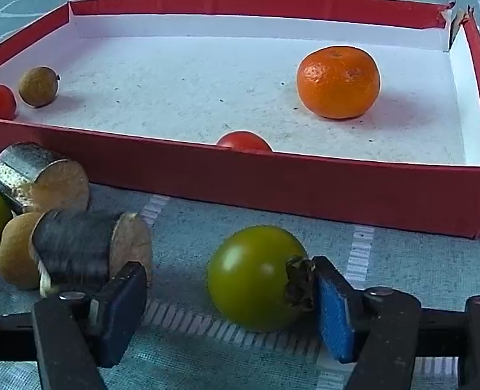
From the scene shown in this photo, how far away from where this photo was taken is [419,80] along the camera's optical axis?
0.280m

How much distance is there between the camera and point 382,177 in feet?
0.558

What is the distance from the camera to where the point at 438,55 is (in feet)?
0.993

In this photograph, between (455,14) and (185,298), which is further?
(455,14)

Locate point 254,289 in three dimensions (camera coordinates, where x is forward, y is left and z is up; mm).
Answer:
(128, -4, -26)

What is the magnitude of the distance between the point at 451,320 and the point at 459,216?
0.099 m

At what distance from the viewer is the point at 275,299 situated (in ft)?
0.424

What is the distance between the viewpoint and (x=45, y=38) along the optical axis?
13.89 inches

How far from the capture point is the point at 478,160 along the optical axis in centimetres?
19.8

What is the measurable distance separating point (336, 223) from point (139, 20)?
0.260 meters

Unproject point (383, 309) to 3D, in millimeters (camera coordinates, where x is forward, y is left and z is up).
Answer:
(89, -28, -23)

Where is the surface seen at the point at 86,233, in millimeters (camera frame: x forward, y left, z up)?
(140, 47, -12)

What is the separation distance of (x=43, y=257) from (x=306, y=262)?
80 millimetres

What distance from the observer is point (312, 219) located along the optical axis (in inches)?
7.72

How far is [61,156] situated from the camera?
0.191m

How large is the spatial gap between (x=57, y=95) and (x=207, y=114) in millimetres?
115

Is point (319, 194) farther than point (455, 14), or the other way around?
point (455, 14)

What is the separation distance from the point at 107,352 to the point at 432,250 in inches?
5.30

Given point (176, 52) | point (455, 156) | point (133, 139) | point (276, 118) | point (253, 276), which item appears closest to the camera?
point (253, 276)

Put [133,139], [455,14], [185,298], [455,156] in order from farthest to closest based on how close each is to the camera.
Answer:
[455,14] → [455,156] → [133,139] → [185,298]

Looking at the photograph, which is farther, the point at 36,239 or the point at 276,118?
the point at 276,118

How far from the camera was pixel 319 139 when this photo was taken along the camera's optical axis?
241mm

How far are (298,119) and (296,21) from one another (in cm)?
11.2
